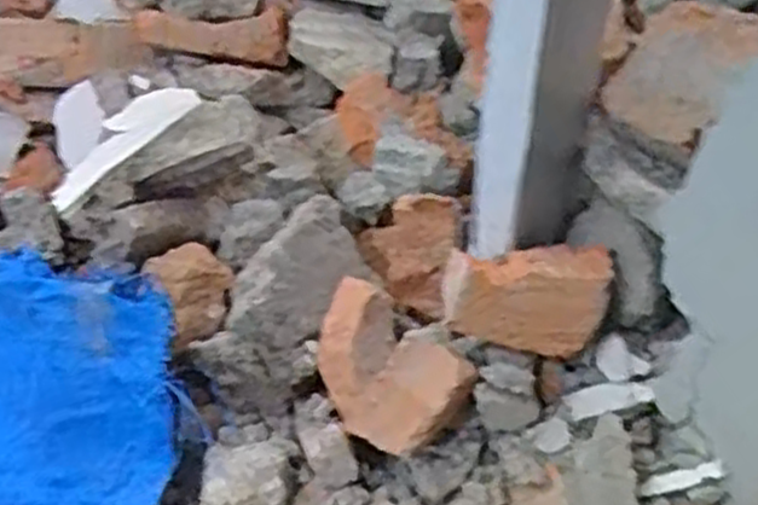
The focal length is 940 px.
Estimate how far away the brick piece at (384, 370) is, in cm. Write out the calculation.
Endpoints: (323, 319), (450, 423)
Actual size ≈ 10.9 cm
Size in pixels = √((450 − 323)² + (423 − 319)²) = 164 px
Distance = focal length × actual size / size in pixels = 940 × 10.9 / 164 = 62.5 cm
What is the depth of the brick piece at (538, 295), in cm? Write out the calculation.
Endpoints: (442, 297), (610, 297)
Actual size ≈ 10.7 cm
Size in pixels = 610 − 442 = 168 px
Distance = focal length × actual size / size in pixels = 940 × 10.7 / 168 = 59.9 cm
